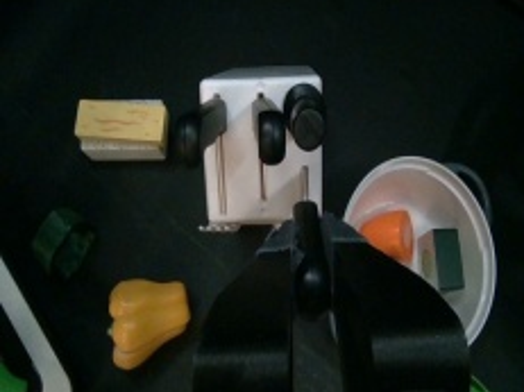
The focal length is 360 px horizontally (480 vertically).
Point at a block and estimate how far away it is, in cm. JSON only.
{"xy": [438, 250], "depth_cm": 29.0}
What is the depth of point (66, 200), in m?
0.34
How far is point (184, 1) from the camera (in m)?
0.39
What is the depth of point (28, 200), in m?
0.34
